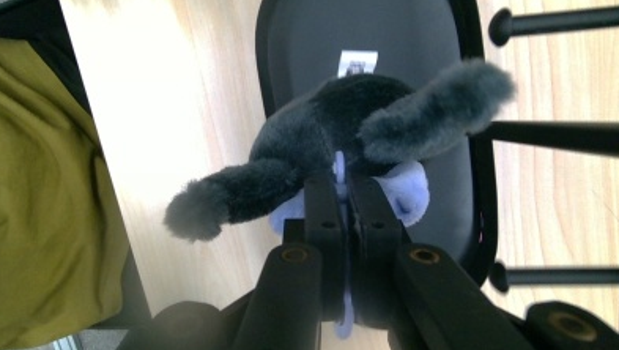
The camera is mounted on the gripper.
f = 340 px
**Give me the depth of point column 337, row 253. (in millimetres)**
Close to 76 millimetres.

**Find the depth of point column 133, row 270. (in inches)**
Maybe 15.4 inches.

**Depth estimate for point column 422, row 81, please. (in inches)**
Around 10.3 inches.

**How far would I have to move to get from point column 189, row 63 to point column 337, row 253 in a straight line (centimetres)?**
Around 25.7 centimetres.

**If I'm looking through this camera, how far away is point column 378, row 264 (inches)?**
Point column 378, row 264 sits about 2.9 inches away.

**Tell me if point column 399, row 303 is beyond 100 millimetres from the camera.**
No

